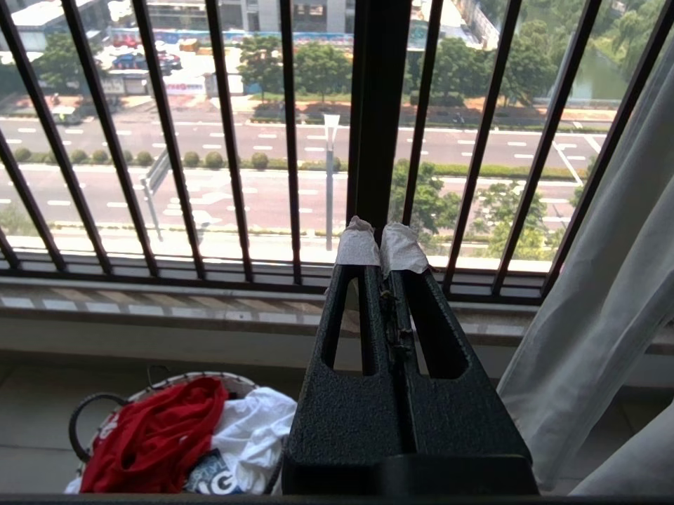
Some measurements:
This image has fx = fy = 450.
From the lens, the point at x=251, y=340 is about 124.4cm away.
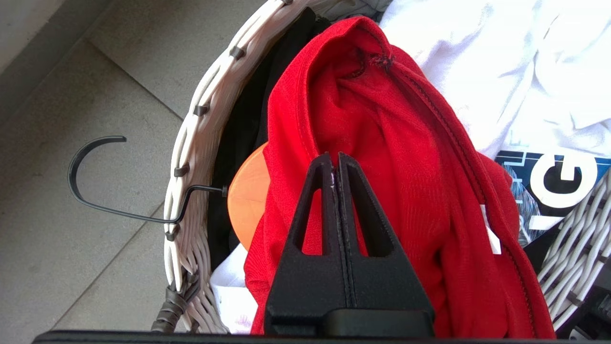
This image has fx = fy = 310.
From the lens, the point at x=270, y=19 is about 18.4cm away.
